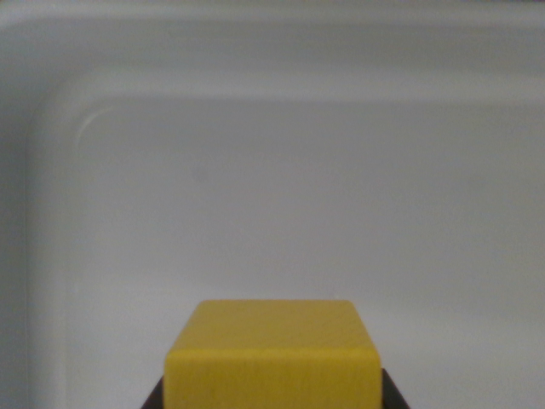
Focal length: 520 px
[request] Give me the range from the camera to the spot at pixel [299, 56].
[reply] about 450 mm
[request] What distance is the spot at pixel [213, 171] from the camera at?
[reply] about 465 mm
[request] Any idea how far the spot at pixel [329, 62] is from the pale white tray at [60, 153]?
[reply] about 250 mm
[request] the camera and the pale white tray at [60, 153] less than 1000 mm apart? Answer yes or no.
[reply] yes
[request] Could you estimate how far the spot at pixel [405, 387] is from the camera?
[reply] about 480 mm
